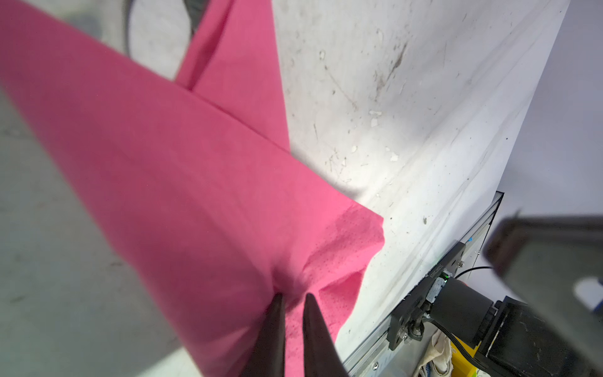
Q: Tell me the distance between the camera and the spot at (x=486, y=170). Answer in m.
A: 0.303
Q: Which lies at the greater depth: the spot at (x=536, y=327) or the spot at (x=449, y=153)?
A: spot at (x=536, y=327)
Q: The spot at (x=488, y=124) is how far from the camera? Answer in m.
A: 0.237
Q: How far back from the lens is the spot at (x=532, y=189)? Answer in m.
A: 0.424
